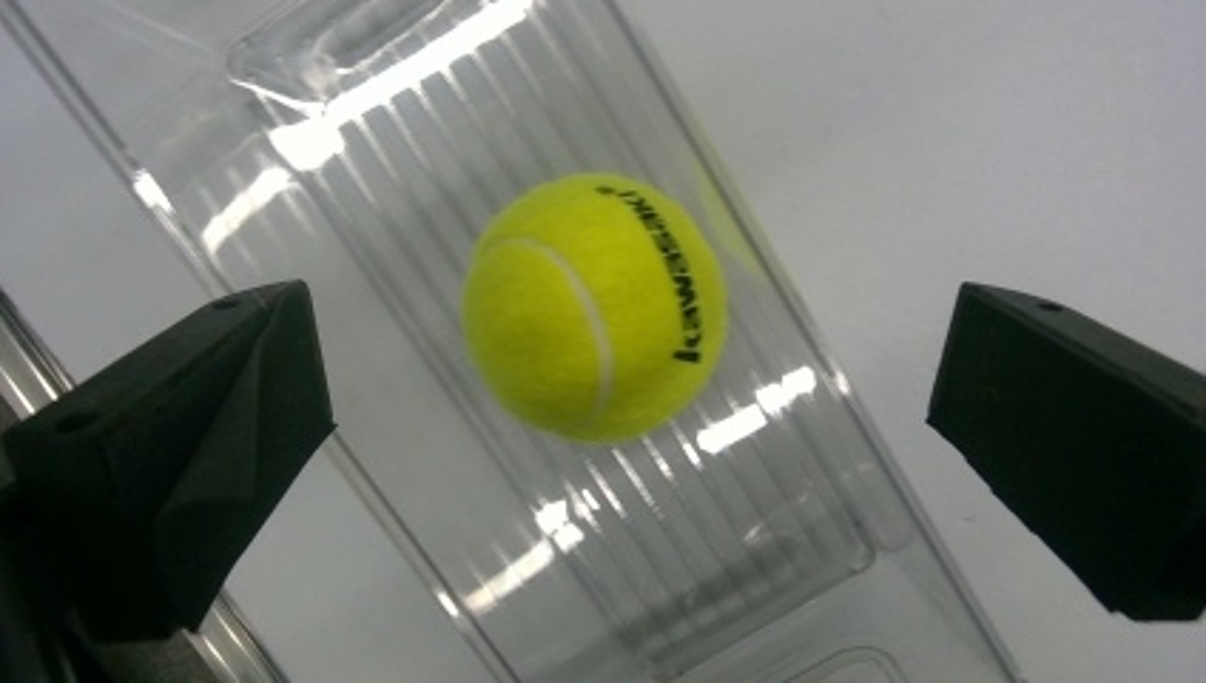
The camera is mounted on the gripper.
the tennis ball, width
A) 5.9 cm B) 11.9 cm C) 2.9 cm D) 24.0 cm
A)
